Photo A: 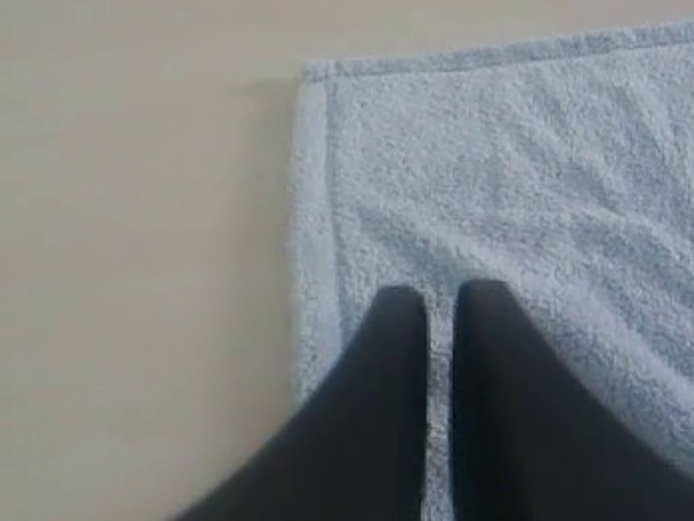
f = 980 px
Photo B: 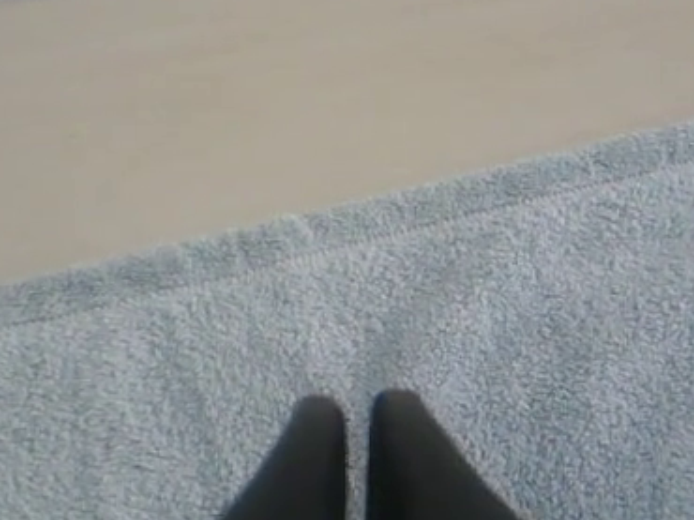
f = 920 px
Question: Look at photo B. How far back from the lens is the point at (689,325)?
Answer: 297 mm

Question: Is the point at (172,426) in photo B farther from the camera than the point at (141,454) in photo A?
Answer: no

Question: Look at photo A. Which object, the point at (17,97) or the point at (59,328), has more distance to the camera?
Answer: the point at (17,97)

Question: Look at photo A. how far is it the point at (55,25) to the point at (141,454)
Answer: 352 mm

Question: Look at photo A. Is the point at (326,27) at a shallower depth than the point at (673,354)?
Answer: no

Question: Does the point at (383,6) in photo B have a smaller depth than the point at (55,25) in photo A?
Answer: yes

